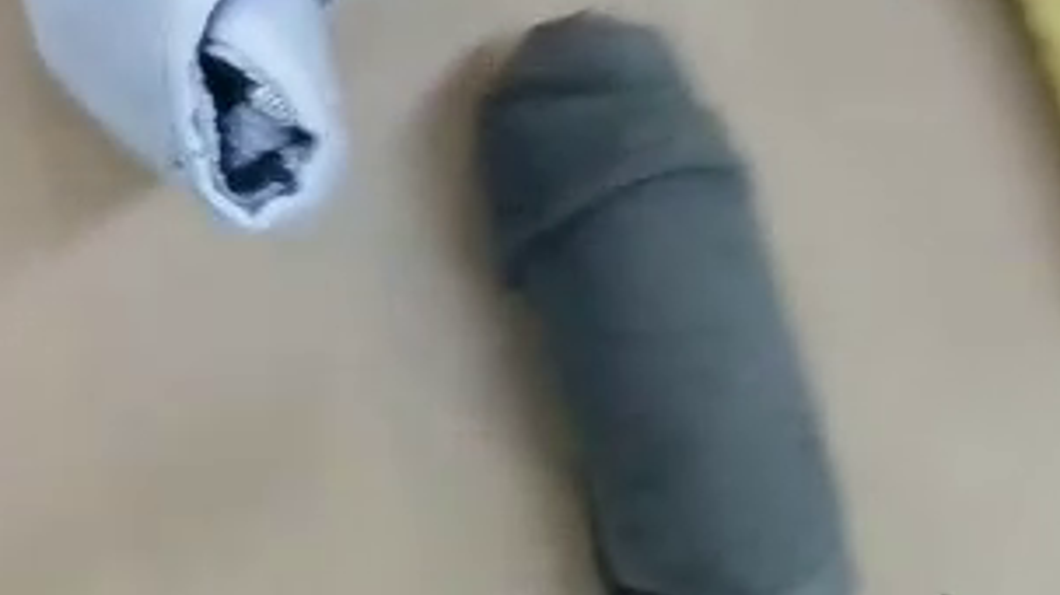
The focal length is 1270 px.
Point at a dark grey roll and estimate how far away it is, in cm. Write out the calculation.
Location: (627, 239)
Edges: (554, 383), (786, 317)
Apparent span = √((786 - 554)² + (383 - 317)²) = 241 px
True span ≈ 7.0 cm
Depth = focal length · true span / apparent span = 1270 · 7.0 / 241 = 36.9 cm
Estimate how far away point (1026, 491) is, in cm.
47.5
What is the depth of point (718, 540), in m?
0.353
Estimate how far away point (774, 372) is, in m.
0.354
